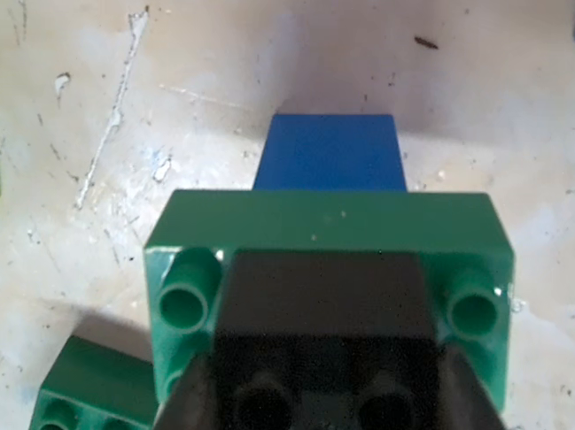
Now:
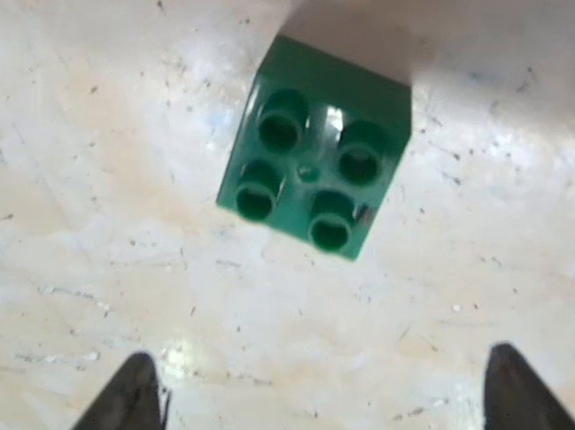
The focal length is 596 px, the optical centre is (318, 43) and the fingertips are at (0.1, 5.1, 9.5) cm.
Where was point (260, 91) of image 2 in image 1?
[39, 401]
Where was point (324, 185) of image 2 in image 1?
out of view
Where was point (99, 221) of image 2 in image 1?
out of view
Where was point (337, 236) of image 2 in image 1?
out of view
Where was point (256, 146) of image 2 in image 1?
out of view
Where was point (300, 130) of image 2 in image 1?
out of view
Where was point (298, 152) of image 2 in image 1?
out of view
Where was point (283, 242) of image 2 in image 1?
out of view
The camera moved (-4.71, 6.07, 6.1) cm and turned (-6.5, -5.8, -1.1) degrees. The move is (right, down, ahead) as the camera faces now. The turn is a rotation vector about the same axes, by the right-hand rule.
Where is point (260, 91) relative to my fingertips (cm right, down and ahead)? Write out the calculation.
Same point in image 1: (39, 401)
Lens distortion: small, but non-square pixels can throw off triangulation
Estimated depth ≈ 11.3 cm
Right of the camera = (x - centre x) * depth / focal length = (260 - 318) * 11.3 / 596 = -1.1 cm
Down from the camera = (y - centre y) * depth / focal length = (91 - 43) * 11.3 / 596 = 0.9 cm
From the fingertips = (right, down, depth) - fingertips = (-1.1, 0.9, 11.3) - (0.1, 5.1, 9.5) = (-1.2, -4.2, 1.8) cm
If I closed now, would that point be between the fingertips? no
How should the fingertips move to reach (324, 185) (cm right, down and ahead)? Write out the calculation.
Same point in image 1: out of view, so can't triangulate
Estimated depth ≈ 11.9 cm
Right of the camera ≈ 0.1 cm
Down from the camera ≈ 2.6 cm
From the fingertips = (right, down, depth) - fingertips = (0.1, 2.6, 11.9) - (0.1, 5.1, 9.5) = (0.0, -2.5, 2.4) cm
If I closed now, would that point be between the fingertips? no
